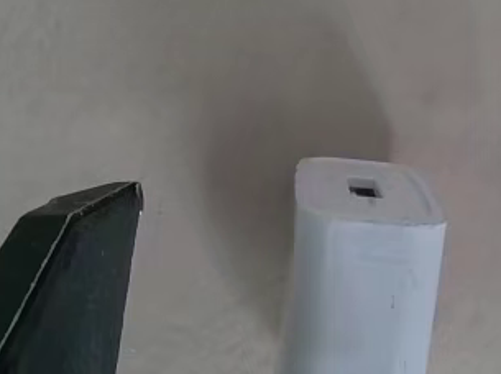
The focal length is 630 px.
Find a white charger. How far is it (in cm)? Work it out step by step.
Position in the image: (358, 319)
Opposite edges: (283, 324), (430, 339)
Apparent span = √((430 - 283)² + (339 - 324)²) = 148 px
Actual span ≈ 2.3 cm
Distance = focal length · actual span / apparent span = 630 · 2.3 / 148 = 9.8 cm
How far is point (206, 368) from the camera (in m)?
0.13
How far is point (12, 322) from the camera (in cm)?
6.3
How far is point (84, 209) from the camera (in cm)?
8.1
